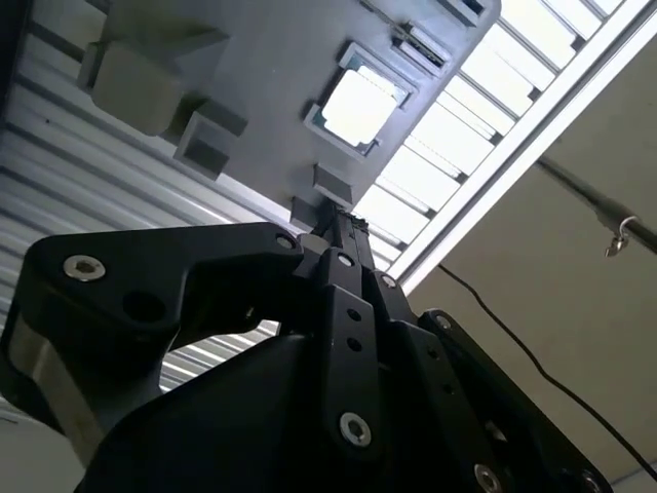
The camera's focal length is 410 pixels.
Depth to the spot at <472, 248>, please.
132.4 cm
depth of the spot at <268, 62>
28.1 cm
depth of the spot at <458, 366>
10.4 cm
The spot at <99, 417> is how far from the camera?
6.0 cm
